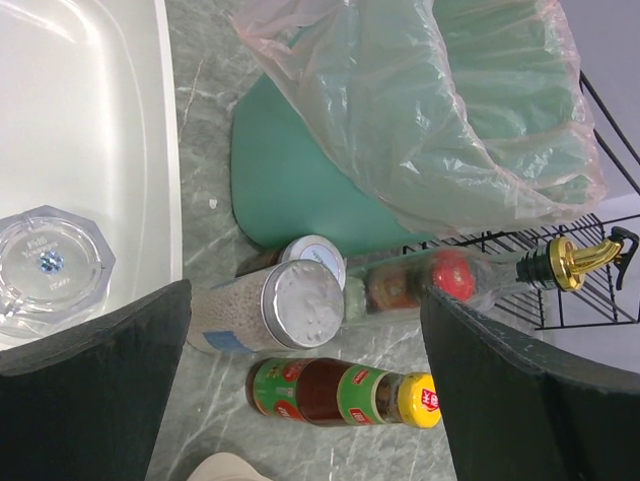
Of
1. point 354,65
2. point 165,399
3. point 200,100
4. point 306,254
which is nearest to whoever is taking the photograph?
point 165,399

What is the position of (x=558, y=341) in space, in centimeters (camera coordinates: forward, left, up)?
(84.4, -51.3, -21.7)

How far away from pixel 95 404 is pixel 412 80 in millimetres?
190

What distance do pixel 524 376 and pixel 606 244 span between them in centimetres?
21.0

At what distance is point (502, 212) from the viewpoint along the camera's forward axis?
0.231 metres

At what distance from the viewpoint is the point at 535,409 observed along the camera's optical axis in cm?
6.8

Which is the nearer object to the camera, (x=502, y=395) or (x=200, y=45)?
(x=502, y=395)

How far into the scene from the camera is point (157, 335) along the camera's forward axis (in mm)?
119

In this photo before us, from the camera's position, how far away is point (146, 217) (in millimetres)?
307

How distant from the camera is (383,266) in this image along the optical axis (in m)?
0.408

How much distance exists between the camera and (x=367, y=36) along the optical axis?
0.215 meters

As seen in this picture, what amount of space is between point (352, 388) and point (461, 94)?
0.303 metres

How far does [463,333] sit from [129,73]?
350 mm

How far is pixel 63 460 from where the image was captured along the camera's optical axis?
0.077 metres

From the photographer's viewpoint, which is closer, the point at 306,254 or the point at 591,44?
the point at 306,254

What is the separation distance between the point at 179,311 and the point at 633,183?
3.166 ft

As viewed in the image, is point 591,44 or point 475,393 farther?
point 591,44

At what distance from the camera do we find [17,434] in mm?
65

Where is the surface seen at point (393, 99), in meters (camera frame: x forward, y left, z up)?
(0.211, -0.039, 0.075)

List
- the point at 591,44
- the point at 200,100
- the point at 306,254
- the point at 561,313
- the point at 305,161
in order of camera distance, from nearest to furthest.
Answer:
the point at 305,161, the point at 306,254, the point at 200,100, the point at 591,44, the point at 561,313

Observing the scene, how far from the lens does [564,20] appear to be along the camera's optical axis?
345 mm

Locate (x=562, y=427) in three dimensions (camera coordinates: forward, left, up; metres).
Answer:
(0.060, -0.037, -0.029)

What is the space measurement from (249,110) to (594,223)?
0.815 meters
